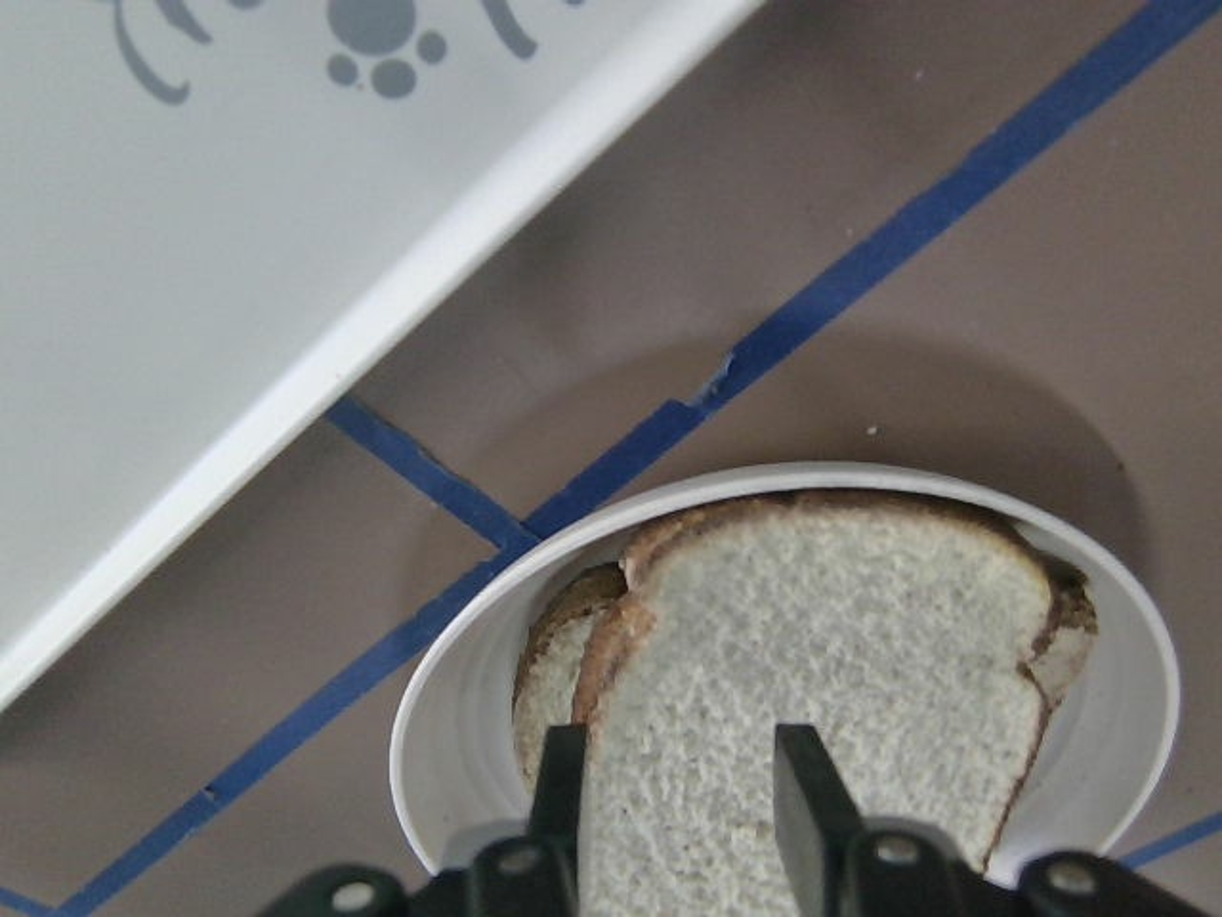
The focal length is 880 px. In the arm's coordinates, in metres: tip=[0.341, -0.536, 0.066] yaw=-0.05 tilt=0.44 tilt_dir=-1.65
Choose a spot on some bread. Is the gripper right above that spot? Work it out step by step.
Bread: at (892, 621)
Going straight down, the gripper lands at: (673, 660)
Offset right in the picture ≈ 0.047 m
Offset up in the picture ≈ 0.007 m
Picture right, in the arm's axes = (cos(yaw), sin(yaw)) = (cos(-0.05), sin(-0.05)) = (0.999, -0.050)
Picture up, in the arm's axes = (-sin(yaw), cos(yaw)) = (0.050, 0.999)
Move = offset right × picture right + offset up × picture up = 0.047 × (0.999, -0.050) + 0.007 × (0.050, 0.999) = (0.047, 0.005) m
New position = tip + move = (0.341, -0.536) + (0.047, 0.005) = (0.388, -0.531) m
Length of the move = √(0.047² + 0.005²) = 0.047 m
Lined up (within 0.02 m)? 0.047 ≥ 0.02, so no
